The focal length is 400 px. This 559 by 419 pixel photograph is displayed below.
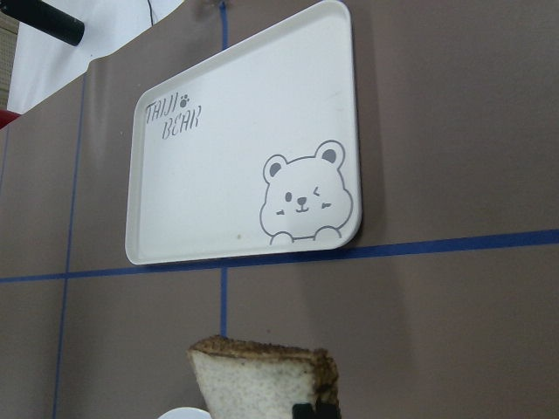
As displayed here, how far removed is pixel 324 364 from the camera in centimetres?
14.4

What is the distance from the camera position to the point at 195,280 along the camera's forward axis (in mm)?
512

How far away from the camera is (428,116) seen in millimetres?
357

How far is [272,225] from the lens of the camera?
17.49 inches

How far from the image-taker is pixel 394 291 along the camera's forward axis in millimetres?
352

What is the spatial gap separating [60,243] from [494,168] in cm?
73.9

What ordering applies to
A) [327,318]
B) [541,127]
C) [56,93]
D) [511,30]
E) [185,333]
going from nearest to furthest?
[541,127]
[511,30]
[327,318]
[185,333]
[56,93]

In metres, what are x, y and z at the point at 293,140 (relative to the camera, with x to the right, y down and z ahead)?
(0.015, -0.074, 0.444)

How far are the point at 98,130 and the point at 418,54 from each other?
1.924ft

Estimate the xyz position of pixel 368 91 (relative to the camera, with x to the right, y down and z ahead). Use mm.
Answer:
(86, -115, 398)

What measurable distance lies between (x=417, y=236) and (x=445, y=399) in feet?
0.426

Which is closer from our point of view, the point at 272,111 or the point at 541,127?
the point at 541,127

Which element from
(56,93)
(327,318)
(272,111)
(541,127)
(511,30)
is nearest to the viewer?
(541,127)

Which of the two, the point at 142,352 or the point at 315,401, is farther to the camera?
the point at 142,352

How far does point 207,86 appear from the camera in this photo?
21.81 inches

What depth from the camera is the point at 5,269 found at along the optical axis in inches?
35.87

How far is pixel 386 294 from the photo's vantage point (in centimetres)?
35.6

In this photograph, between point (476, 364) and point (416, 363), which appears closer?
point (476, 364)

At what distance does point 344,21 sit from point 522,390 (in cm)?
37.1

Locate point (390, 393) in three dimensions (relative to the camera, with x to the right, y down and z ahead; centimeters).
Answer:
(9.3, 15.6, 34.0)

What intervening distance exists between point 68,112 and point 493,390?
0.865 metres

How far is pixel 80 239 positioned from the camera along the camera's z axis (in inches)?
28.13

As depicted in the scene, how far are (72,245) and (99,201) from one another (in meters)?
0.109
